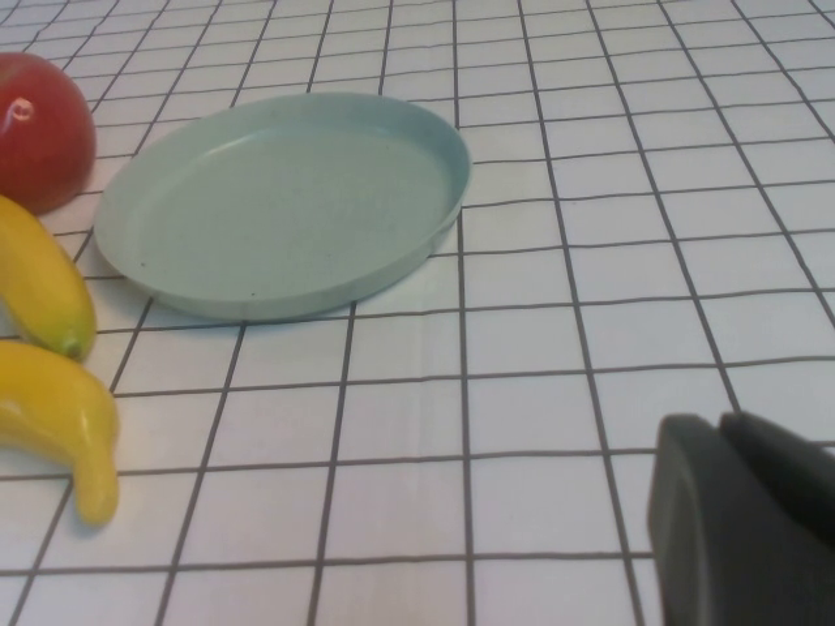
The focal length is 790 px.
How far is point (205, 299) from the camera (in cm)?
32.7
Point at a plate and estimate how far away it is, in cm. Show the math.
Pixel: (285, 208)
Edges: (101, 253), (470, 161)
Size in pixels = √((470 - 101)² + (253 - 161)²) = 380 px
Actual size ≈ 17.7 cm
Depth = focal length · actual size / size in pixels = 790 · 17.7 / 380 = 36.8 cm
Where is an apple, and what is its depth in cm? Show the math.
Pixel: (47, 131)
Edges: (47, 61), (47, 210)
Size in pixels = 210 - 61 = 149 px
Actual size ≈ 7.7 cm
Depth = focal length · actual size / size in pixels = 790 · 7.7 / 149 = 40.8 cm
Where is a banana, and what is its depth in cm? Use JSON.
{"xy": [59, 416], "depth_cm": 27.5}
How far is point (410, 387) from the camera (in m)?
0.300
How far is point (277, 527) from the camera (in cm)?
26.2
